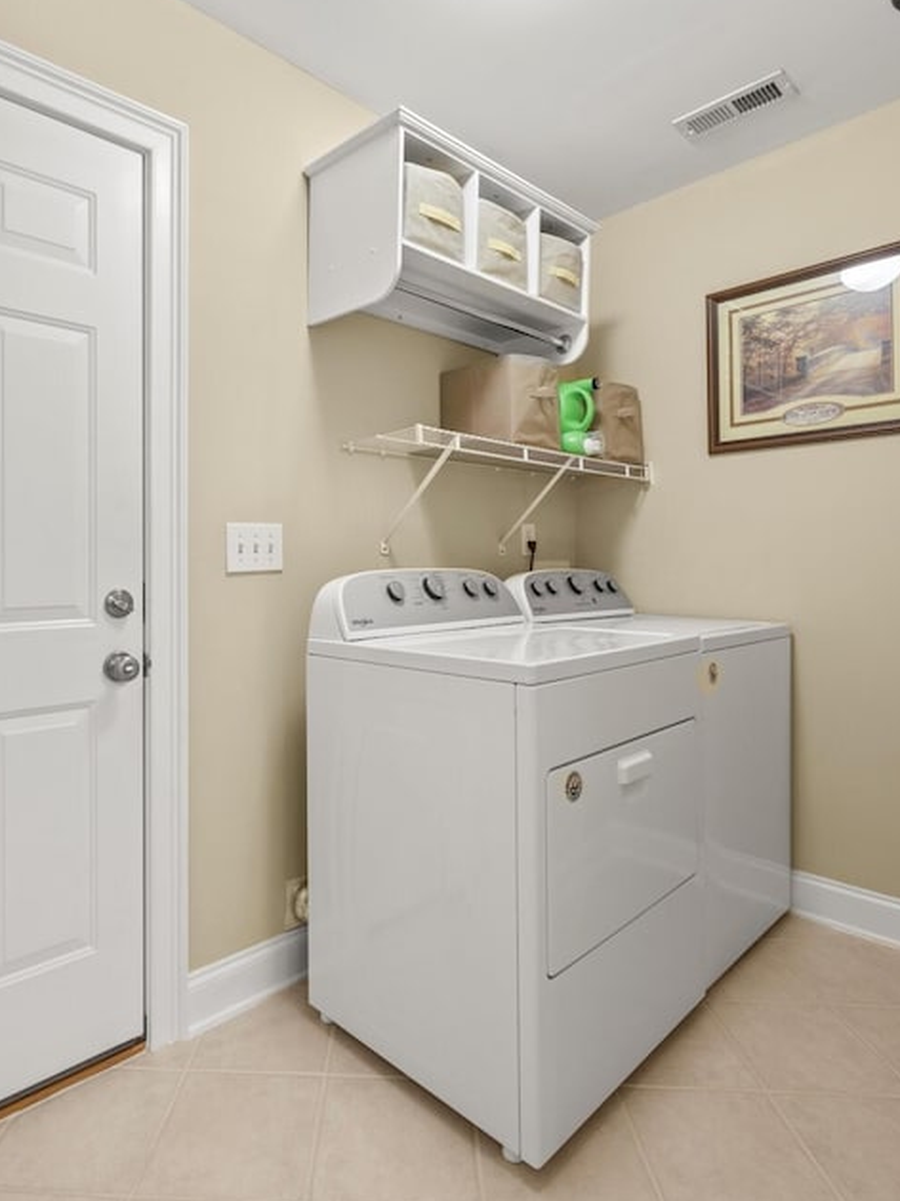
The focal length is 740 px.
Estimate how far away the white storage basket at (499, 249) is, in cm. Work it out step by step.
Edge pixels: (480, 200), (524, 287)
True size ≈ 27.1 cm
Apparent size = √((524 - 480)² + (287 - 200)²) = 97 px
Depth = focal length · true size / apparent size = 740 · 27.1 / 97 = 206.7 cm
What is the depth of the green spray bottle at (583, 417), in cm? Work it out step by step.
Edge pixels: (575, 379), (583, 456)
True size ≈ 26.4 cm
Apparent size = √((583 - 575)² + (456 - 379)²) = 77 px
Depth = focal length · true size / apparent size = 740 · 26.4 / 77 = 253.7 cm
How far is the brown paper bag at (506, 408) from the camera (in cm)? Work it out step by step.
Edge pixels: (439, 403), (556, 403)
True size ≈ 36.3 cm
Apparent size = 556 - 439 = 117 px
Depth = focal length · true size / apparent size = 740 · 36.3 / 117 = 229.6 cm
